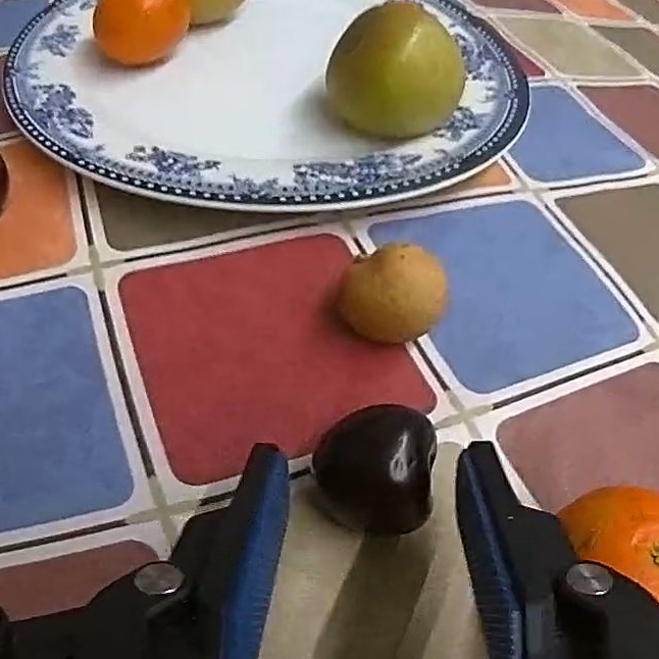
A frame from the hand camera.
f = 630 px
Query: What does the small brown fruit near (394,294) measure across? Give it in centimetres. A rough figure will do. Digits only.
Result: 3
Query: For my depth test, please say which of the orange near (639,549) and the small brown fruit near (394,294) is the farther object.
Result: small brown fruit
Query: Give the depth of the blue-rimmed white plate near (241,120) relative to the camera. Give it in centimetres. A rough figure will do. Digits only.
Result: 22
